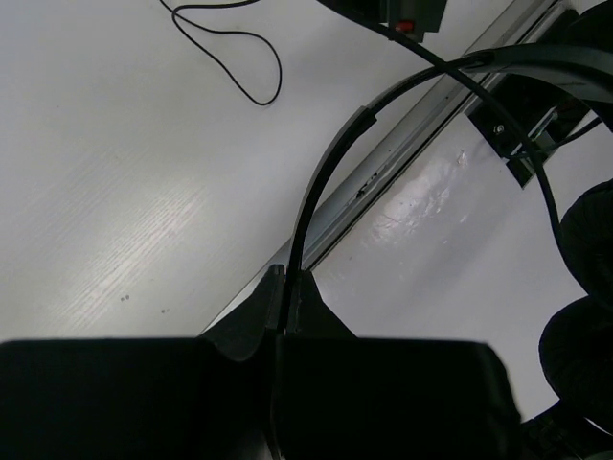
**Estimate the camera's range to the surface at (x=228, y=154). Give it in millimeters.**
399 millimeters

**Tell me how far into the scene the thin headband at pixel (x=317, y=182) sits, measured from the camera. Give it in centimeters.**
12.7 centimeters

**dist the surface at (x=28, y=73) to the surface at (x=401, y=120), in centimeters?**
38.6 centimeters

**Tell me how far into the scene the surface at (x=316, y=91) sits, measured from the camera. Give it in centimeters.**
41.4 centimeters

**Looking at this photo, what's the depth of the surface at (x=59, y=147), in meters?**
0.365 meters

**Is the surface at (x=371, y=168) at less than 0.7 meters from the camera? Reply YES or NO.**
YES

